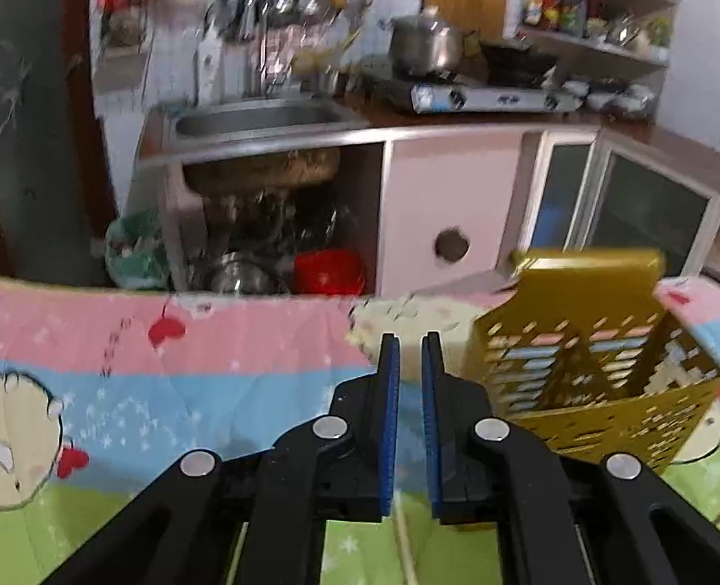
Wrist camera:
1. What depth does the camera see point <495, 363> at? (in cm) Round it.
Approximately 25 centimetres.
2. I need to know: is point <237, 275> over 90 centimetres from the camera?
yes
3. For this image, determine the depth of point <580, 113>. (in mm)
1451 millimetres or so.
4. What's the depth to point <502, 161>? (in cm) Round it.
That's 128 centimetres.
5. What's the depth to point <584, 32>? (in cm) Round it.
143 centimetres, roughly.
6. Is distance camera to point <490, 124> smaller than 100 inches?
yes
